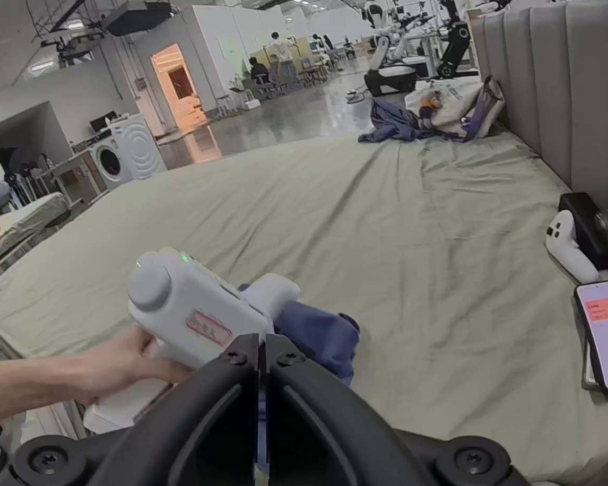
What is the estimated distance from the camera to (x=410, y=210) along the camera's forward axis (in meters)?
0.575

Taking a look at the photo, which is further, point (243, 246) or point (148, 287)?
point (243, 246)

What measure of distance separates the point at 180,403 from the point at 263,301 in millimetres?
213

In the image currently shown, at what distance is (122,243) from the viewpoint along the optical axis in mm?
828

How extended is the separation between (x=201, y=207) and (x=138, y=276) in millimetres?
719

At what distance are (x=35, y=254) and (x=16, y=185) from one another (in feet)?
18.690

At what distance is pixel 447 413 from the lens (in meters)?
0.262

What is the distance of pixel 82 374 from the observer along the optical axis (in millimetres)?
201

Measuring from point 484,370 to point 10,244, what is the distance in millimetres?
2400

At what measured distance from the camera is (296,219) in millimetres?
671

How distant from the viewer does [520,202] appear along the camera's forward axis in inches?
19.05

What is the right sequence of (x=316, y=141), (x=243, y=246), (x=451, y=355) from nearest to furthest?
(x=451, y=355) < (x=243, y=246) < (x=316, y=141)

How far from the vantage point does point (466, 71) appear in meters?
2.164

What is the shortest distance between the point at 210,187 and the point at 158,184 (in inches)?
17.96

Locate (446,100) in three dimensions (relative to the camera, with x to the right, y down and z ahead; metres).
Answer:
(0.474, -0.441, 0.838)

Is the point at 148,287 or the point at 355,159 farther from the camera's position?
the point at 355,159

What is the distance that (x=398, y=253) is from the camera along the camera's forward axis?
48.7cm

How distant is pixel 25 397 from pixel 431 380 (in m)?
0.413

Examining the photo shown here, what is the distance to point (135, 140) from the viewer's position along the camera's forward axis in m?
2.979

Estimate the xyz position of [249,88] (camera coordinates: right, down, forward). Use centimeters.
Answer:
(-122.9, -368.6, 647.9)

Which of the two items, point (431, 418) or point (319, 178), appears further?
point (319, 178)

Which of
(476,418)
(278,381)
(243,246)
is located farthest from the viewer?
(243,246)

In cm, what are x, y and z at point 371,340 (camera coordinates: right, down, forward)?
(8.7, 12.4, 36.8)
